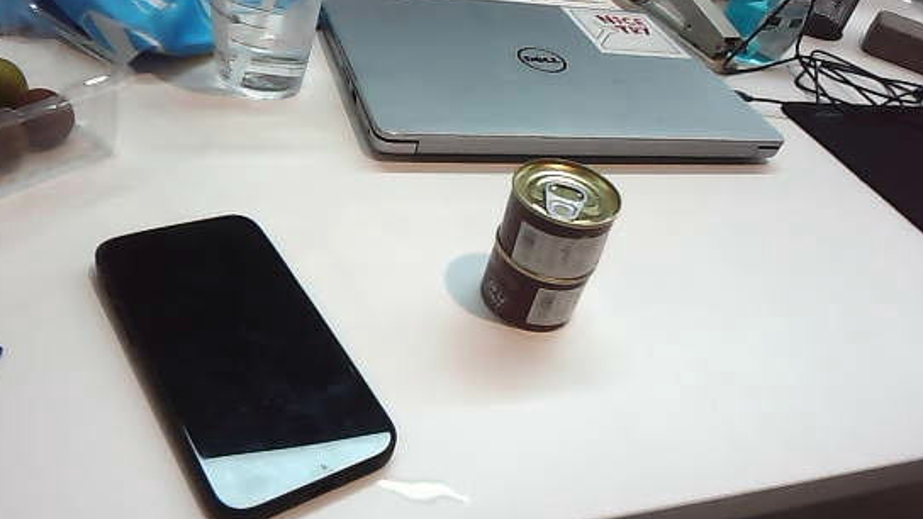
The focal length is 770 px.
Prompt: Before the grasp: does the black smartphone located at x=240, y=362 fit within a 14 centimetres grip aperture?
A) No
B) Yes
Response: B

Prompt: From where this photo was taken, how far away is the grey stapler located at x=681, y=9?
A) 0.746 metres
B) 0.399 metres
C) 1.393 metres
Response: A

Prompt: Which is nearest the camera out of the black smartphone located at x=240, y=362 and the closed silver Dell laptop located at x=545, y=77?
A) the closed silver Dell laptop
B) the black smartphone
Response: B

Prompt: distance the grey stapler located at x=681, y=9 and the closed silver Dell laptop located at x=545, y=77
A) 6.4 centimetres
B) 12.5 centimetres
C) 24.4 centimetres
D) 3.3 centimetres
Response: C

